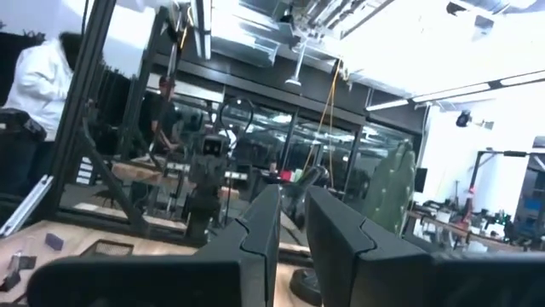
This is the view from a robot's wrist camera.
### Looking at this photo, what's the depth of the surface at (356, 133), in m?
Roughly 4.89m from the viewpoint.

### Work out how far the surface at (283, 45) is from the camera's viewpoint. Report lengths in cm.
424cm, roughly.

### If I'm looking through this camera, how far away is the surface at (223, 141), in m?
0.64m.

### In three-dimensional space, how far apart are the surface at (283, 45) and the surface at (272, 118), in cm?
Roughly 117cm.

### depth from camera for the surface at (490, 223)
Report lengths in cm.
Roughly 300cm from the viewpoint.

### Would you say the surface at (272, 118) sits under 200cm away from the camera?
No.

